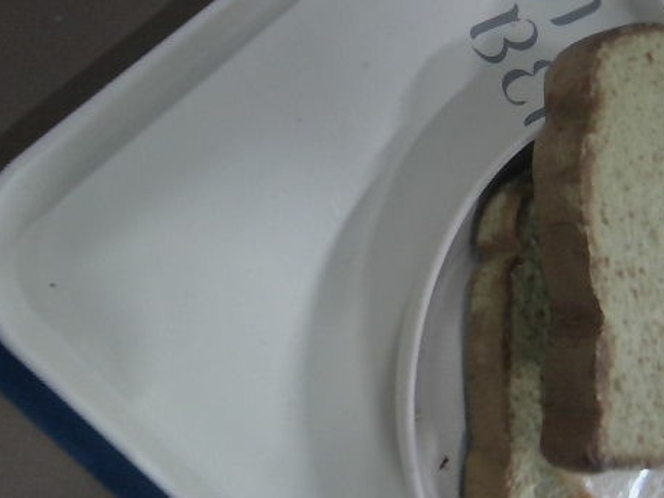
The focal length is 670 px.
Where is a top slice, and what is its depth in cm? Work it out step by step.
Position in the image: (643, 162)
Opposite edges: (643, 25), (643, 463)
Span in pixels = 463 − 25 = 438 px
Actual span ≈ 13.7 cm
Distance from the camera = focal length × actual span ÷ span in pixels = 670 × 13.7 ÷ 438 = 21.0 cm
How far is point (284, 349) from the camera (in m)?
0.211
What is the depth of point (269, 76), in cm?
20.7
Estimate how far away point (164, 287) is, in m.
0.193
